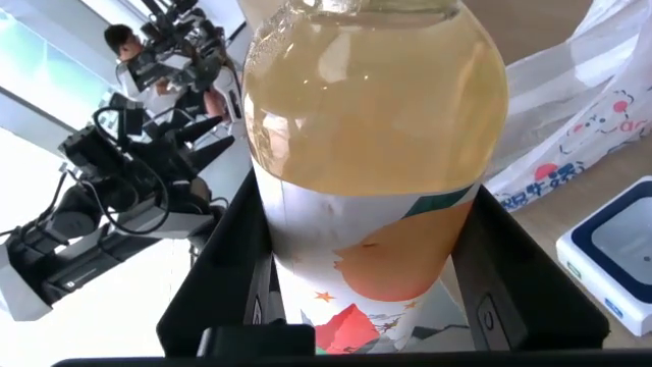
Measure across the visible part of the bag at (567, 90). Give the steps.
Real span ≈ 15.9 cm
Edges: (544, 51), (605, 155)
Span in pixels = √((605 - 544)² + (155 - 51)²) = 121 px
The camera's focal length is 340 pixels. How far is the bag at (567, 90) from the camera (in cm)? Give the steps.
Distance from the camera = focal length · real span / span in pixels = 340 · 15.9 / 121 = 44.7 cm
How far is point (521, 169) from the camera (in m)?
0.392
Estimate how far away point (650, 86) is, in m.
0.347
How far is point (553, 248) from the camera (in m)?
0.373
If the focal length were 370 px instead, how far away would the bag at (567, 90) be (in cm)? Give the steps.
Distance from the camera = focal length · real span / span in pixels = 370 · 15.9 / 121 = 48.6 cm
